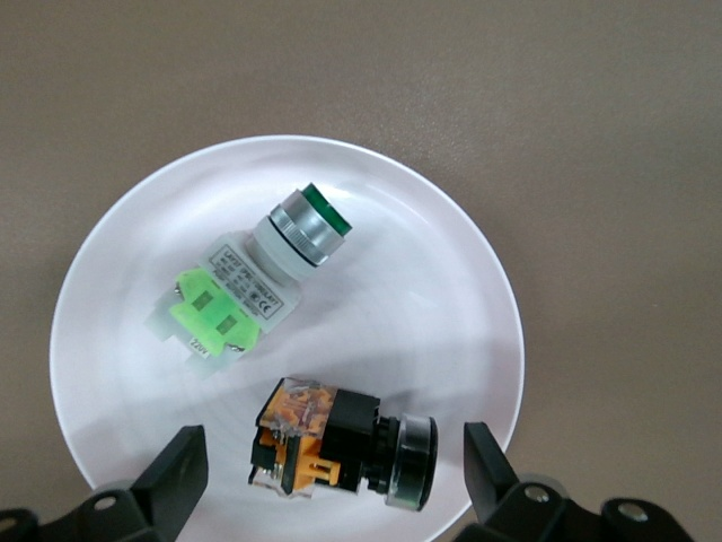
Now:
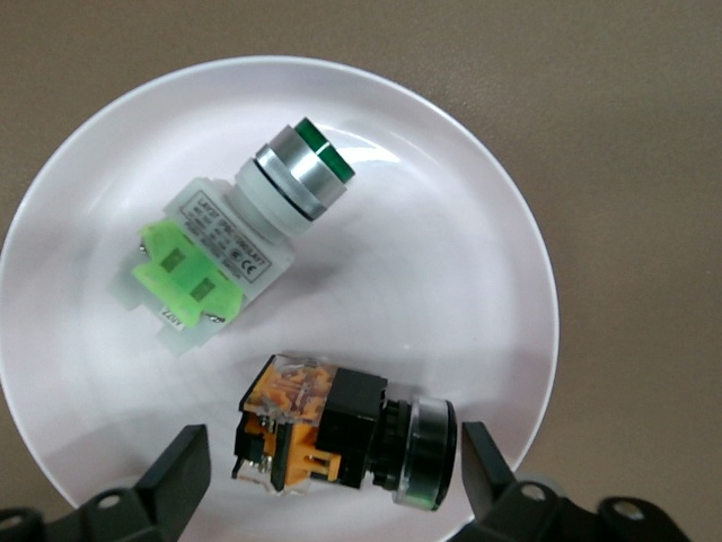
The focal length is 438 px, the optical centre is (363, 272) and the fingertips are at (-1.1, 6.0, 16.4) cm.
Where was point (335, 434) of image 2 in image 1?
[336, 445]
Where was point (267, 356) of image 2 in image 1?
[278, 378]
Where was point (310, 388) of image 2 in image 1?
[314, 407]
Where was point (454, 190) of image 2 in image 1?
[434, 238]
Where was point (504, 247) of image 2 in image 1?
[477, 285]
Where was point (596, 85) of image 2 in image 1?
[553, 150]
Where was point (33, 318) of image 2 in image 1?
[80, 346]
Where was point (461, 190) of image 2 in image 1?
[440, 238]
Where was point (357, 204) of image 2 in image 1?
[354, 251]
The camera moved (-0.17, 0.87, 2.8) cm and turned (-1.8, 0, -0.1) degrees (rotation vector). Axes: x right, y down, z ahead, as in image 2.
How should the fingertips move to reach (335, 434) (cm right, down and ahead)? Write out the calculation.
Same point in image 1: (336, 445)
Lens distortion: small
Corrected for the turn = (336, 445) rotated by (1.8, 0, 0.1) degrees = (336, 429)
Disparity in y = 429 - 434 = -5 px, too small to triangulate
Depth by eye ≈ 13.3 cm
Right of the camera = (x - centre x) × depth / focal length = (335 - 363) × 13.3 / 438 = -0.9 cm
Down from the camera = (y - centre y) × depth / focal length = (434 - 272) × 13.3 / 438 = 4.9 cm
Offset = (right, down, depth) - fingertips = (-0.9, 4.9, 13.3) - (-1.1, 6.0, 16.4) = (0.2, -1.1, -3.1) cm
Between the fingers? maybe
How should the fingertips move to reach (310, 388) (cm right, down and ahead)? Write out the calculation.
Same point in image 1: (314, 407)
Lens distortion: small
Corrected for the turn = (314, 407) rotated by (1.8, 0, 0.1) degrees = (314, 392)
Disparity in x = 314 - 310 = 4 px, too small to triangulate
Depth by eye ≈ 14.5 cm
Right of the camera = (x - centre x) × depth / focal length = (310 - 363) × 14.5 / 438 = -1.8 cm
Down from the camera = (y - centre y) × depth / focal length = (388 - 272) × 14.5 / 438 = 3.8 cm
Offset = (right, down, depth) - fingertips = (-1.8, 3.8, 14.5) - (-1.1, 6.0, 16.4) = (-0.7, -2.2, -1.9) cm
Between the fingers? no
